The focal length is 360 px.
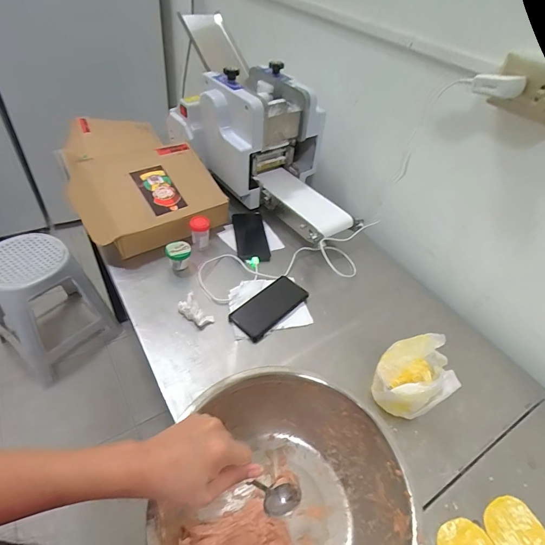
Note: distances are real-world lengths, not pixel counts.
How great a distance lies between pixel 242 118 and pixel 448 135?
16.55 inches

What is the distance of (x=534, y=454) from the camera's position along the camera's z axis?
22.20 inches

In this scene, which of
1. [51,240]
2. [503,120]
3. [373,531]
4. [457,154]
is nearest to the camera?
[373,531]

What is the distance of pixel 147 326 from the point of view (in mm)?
677

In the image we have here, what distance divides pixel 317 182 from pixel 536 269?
59.3cm

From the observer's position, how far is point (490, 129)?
2.044ft

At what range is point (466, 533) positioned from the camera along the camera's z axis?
479 millimetres

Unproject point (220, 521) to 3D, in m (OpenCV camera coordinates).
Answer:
(-0.066, 0.320, 0.458)

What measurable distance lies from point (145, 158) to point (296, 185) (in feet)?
1.205

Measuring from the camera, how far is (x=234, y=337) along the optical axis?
666 mm

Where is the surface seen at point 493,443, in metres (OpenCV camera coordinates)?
(0.353, 0.274, 0.571)

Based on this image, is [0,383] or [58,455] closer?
[58,455]

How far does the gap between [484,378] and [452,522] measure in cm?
26.8

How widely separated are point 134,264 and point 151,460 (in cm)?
52.5

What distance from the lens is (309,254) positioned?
0.847 metres

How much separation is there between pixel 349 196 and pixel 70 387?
125.2 centimetres

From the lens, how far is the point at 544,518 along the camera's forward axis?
50.3 centimetres

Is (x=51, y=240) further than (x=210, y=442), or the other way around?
(x=51, y=240)

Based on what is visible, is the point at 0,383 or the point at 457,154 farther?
the point at 0,383

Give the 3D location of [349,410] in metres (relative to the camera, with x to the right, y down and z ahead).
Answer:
(0.103, 0.186, 0.481)

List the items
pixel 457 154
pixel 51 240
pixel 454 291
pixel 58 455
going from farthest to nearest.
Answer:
1. pixel 51 240
2. pixel 454 291
3. pixel 457 154
4. pixel 58 455

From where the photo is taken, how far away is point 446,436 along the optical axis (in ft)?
1.882

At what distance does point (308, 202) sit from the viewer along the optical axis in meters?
0.898
